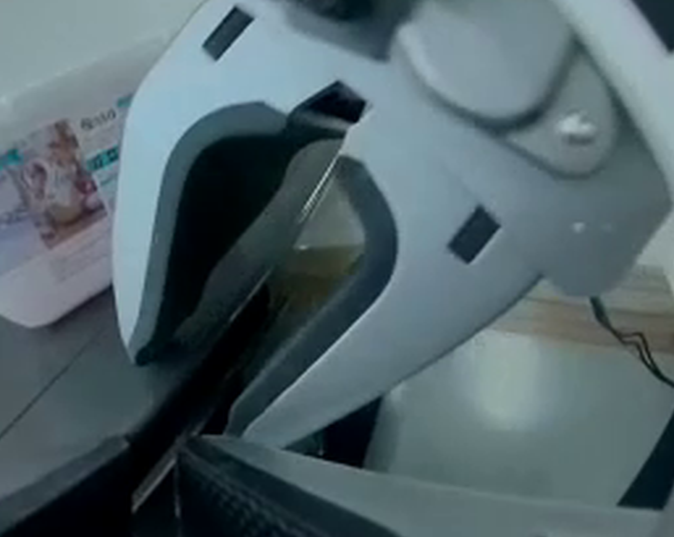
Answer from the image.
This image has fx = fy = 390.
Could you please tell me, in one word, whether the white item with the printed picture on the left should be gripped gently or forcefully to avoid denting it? Gently
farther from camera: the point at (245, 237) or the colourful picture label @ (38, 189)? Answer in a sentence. The point at (245, 237) lies farther out.
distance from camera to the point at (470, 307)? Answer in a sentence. The camera is 113 millimeters from the point at (470, 307).
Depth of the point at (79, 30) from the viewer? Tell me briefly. Somewhere near 820 millimeters.
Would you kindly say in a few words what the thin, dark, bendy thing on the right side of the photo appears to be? A thin dark cable
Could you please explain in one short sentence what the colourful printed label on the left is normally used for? It is normally used to show people information about a product.
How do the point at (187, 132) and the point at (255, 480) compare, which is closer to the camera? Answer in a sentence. The point at (255, 480) is in front.
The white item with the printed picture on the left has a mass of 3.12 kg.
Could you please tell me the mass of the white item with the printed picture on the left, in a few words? 3.12 kg
